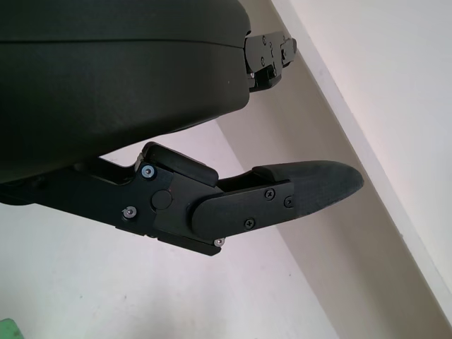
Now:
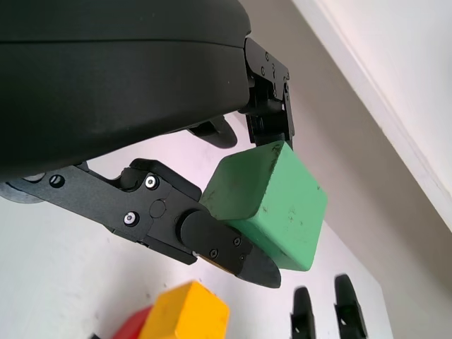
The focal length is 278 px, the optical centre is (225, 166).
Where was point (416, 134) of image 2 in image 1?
[428, 241]
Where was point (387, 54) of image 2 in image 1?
[403, 159]
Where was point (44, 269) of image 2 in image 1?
[50, 322]
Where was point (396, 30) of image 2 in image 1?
[412, 140]
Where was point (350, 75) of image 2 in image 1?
[372, 172]
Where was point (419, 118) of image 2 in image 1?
[431, 225]
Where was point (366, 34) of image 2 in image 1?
[386, 140]
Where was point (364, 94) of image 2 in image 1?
[384, 192]
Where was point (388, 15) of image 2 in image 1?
[405, 126]
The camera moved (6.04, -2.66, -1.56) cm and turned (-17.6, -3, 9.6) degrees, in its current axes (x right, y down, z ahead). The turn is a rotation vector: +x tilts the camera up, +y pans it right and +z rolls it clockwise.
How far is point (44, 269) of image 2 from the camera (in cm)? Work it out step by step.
Same point in image 1: (50, 322)
Lens distortion: small
Corrected for the turn = (50, 322) rotated by (17.6, 3, -9.6) degrees = (106, 242)
Parallax in x = 106 - 44 = 62 px
Pixels from centre = 106 - 225 = -119 px
Depth = (focal length * move right - pixels from centre * move ahead) / parallax = (278 * 6.04 - (-119) * (-1.56)) / 62 = (1679.12 - 185.64) / 62 = 1493.48 / 62 = 24.1 cm
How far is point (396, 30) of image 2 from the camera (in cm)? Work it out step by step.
Same point in image 1: (412, 140)
Lens distortion: small
Corrected for the turn = (412, 140) rotated by (17.6, 3, -9.6) degrees = (439, 7)
Parallax in x = 439 - 396 = 43 px
Pixels from centre = 439 - 225 = 214 px
Depth = (focal length * move right - pixels from centre * move ahead) / parallax = (278 * 6.04 - 214 * (-1.56)) / 43 = (1679.12 - (-333.84)) / 43 = 2012.96 / 43 = 46.8 cm
